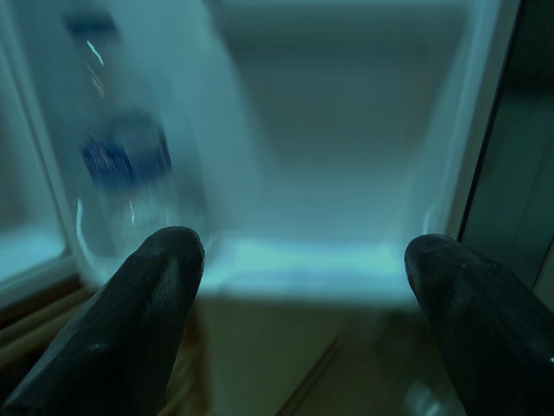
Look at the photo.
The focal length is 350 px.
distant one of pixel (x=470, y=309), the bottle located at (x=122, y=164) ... bottle located at (x=122, y=164)
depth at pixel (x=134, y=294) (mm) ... 66
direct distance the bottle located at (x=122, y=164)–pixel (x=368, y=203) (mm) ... 202
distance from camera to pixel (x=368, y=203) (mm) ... 313
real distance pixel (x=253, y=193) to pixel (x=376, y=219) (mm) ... 114
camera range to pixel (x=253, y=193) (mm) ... 315
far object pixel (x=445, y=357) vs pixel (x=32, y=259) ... pixel (x=32, y=259)
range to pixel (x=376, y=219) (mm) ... 319
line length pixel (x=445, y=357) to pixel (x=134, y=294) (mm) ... 71
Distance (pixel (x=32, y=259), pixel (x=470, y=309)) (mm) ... 425
